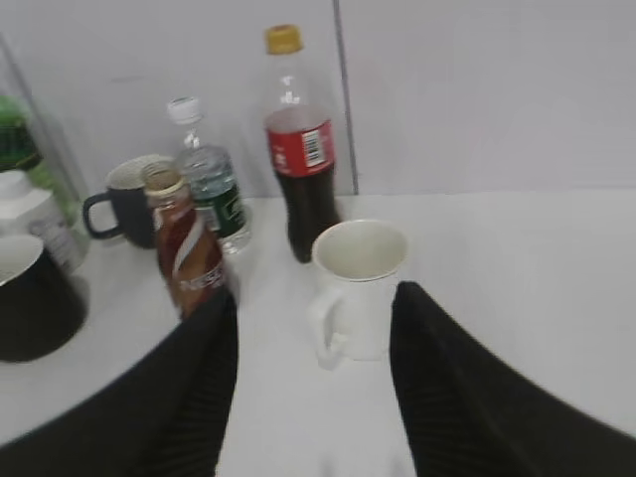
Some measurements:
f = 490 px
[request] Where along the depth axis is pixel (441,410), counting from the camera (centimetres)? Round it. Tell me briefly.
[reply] Along the camera's viewing axis, pixel (441,410) is 8 centimetres out.
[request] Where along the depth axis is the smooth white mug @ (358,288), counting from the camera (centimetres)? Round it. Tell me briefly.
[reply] Along the camera's viewing axis, the smooth white mug @ (358,288) is 36 centimetres out.
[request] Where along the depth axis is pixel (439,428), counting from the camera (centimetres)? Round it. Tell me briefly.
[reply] Along the camera's viewing axis, pixel (439,428) is 8 centimetres out.
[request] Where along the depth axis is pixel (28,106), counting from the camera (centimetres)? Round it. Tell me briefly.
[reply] Along the camera's viewing axis, pixel (28,106) is 63 centimetres out.
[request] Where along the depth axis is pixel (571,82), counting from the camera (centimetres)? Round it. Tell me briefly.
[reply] Along the camera's viewing axis, pixel (571,82) is 49 centimetres out.
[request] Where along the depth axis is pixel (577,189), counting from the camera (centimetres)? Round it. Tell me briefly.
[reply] Along the camera's viewing axis, pixel (577,189) is 56 centimetres out.
